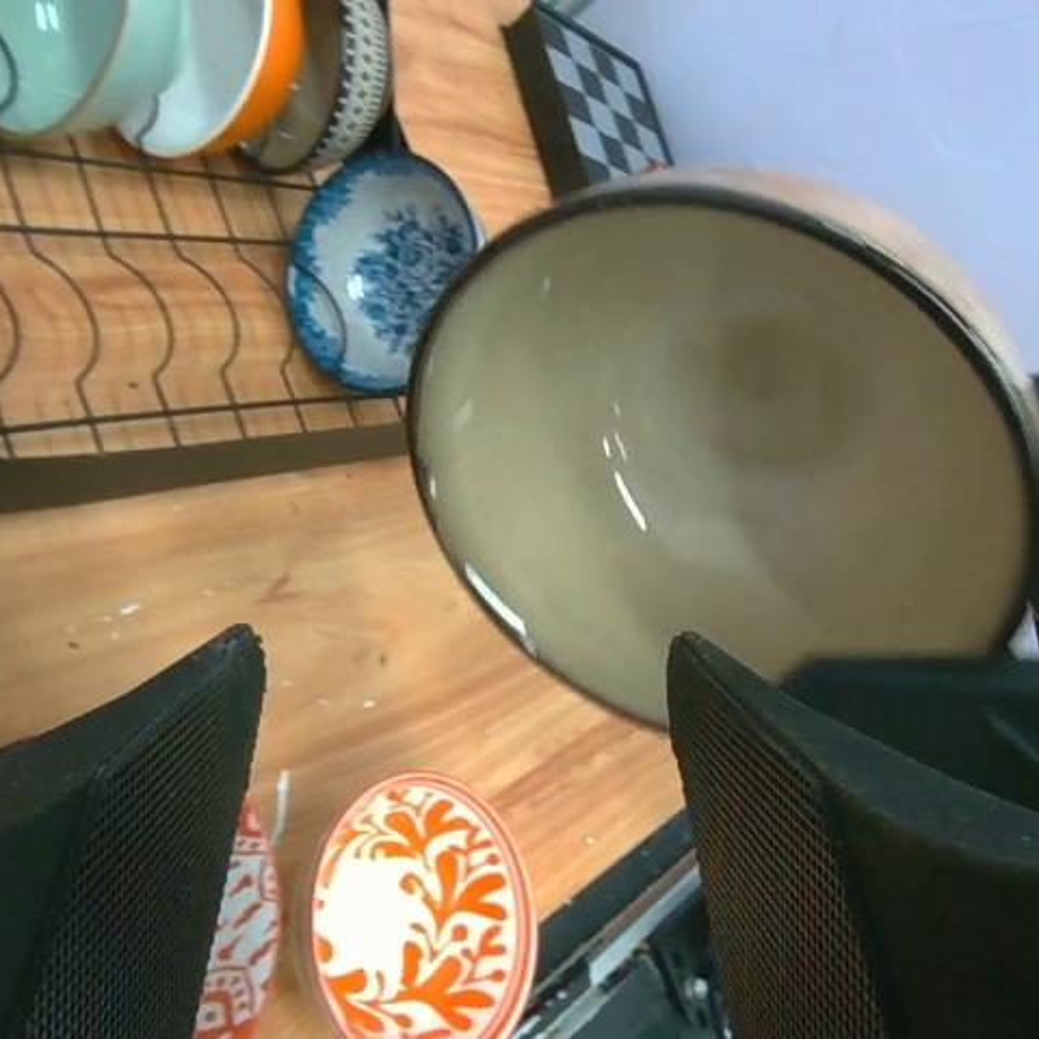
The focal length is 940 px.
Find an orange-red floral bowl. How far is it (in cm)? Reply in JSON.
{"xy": [421, 918], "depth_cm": 41.1}
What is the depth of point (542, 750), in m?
0.527
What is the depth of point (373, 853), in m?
0.405
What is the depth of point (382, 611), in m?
0.481
